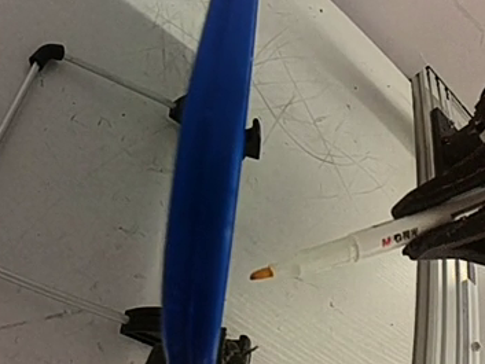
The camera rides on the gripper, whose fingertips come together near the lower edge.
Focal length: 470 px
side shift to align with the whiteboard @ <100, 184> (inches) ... 2 to the left
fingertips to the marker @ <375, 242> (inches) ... 3
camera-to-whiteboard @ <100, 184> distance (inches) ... 11
